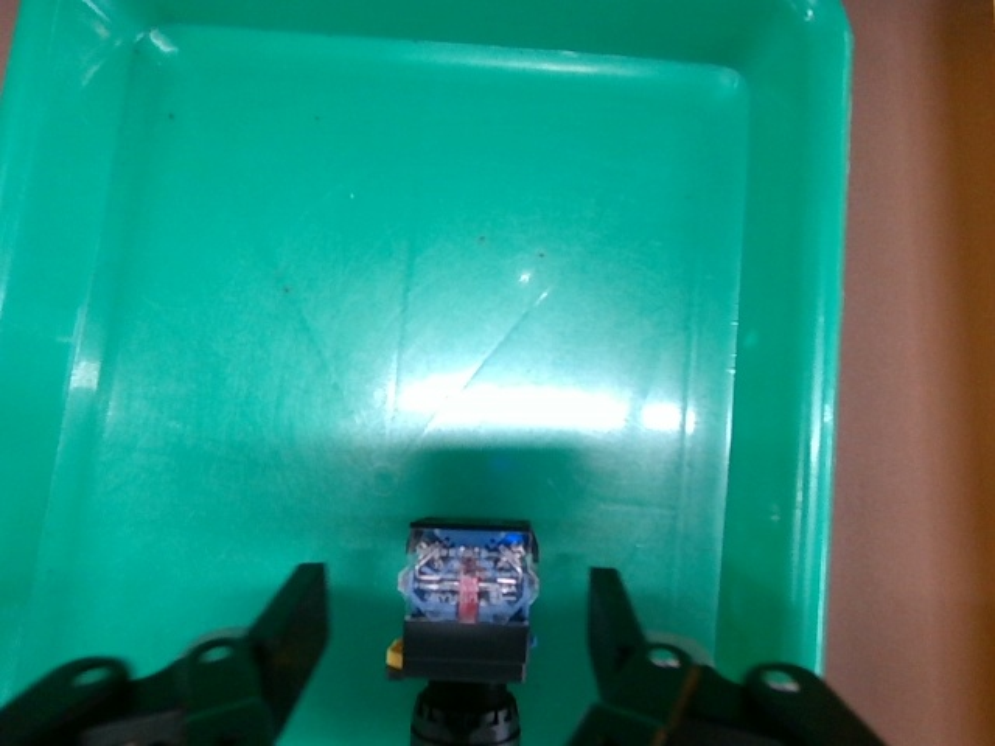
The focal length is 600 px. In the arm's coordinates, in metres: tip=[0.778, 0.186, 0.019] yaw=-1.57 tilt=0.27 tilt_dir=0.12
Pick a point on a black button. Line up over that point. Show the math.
Black button: pixel (467, 600)
Spot straight below the gripper: (461, 594)
Offset right in the picture ~ 0.002 m
Offset up in the picture ~ 0.000 m
Picture right, in the arm's axes = (cos(yaw), sin(yaw)) = (cos(-1.57), sin(-1.57)) = (0.001, -1.000)
Picture up, in the arm's axes = (-sin(yaw), cos(yaw)) = (1.000, 0.001)
Move = offset right * picture right + offset up * picture up = 0.002 * (0.001, -1.000) + 0.000 * (1.000, 0.001) = (0.000, -0.002) m
New position = tip + move = (0.778, 0.186) + (0.000, -0.002) = (0.778, 0.184) m
Distance to move = sqrt(0.000**2 + (-0.002)**2) = 0.002 m
Already lined up (within 0.02 m)? 0.002 < 0.02, so yes
